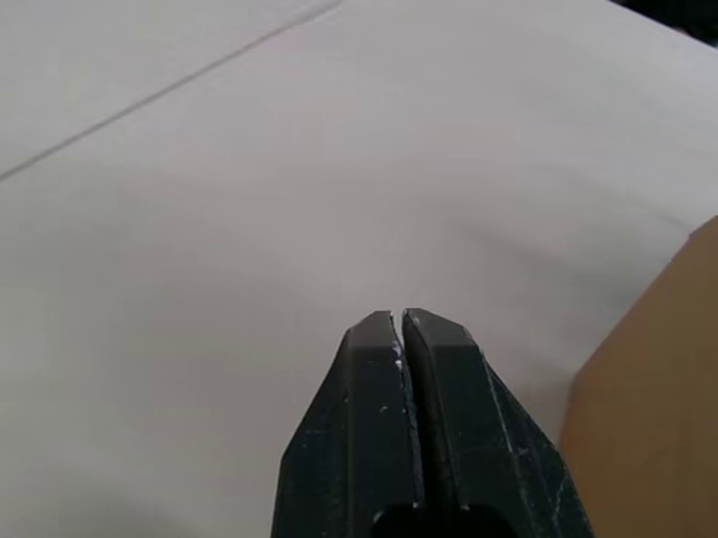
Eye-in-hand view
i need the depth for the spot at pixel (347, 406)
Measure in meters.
0.068 meters

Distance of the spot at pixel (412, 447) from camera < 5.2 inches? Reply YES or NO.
YES

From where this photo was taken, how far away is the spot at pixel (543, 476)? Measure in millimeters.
62 millimeters

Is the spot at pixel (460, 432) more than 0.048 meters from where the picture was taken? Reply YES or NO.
YES

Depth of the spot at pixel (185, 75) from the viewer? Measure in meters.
0.262 meters

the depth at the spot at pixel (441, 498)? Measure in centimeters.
6.0 centimeters

